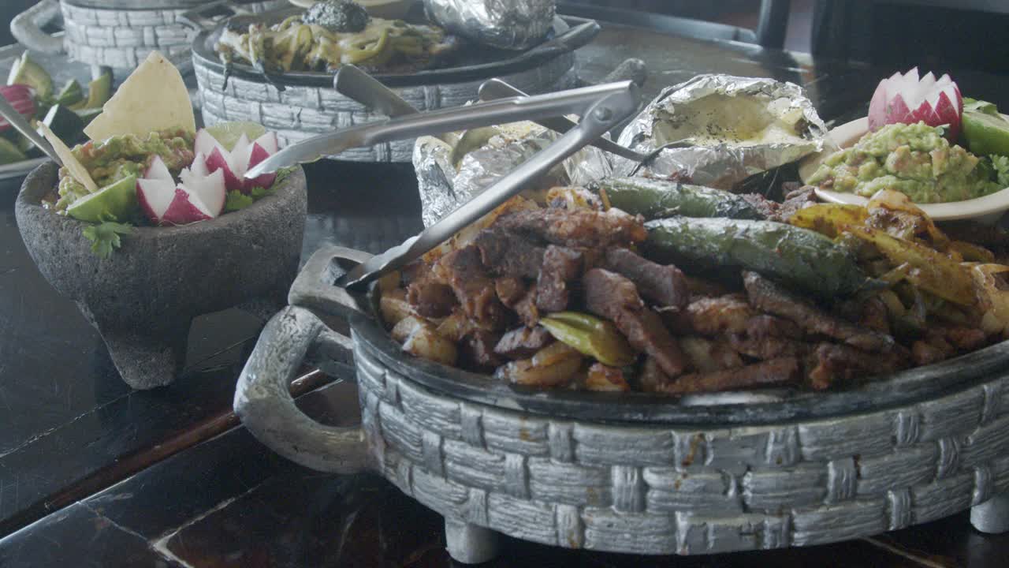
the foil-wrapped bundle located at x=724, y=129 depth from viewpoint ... 1033 mm
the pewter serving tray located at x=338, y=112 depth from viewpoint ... 1200 mm
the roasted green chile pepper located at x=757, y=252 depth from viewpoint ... 716 mm
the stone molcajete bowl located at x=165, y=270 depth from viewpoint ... 886 mm
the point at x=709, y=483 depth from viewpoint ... 676 mm
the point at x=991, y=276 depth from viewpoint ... 748 mm
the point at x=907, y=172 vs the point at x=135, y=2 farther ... the point at x=135, y=2
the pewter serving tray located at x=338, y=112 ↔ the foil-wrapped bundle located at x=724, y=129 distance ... 315 mm
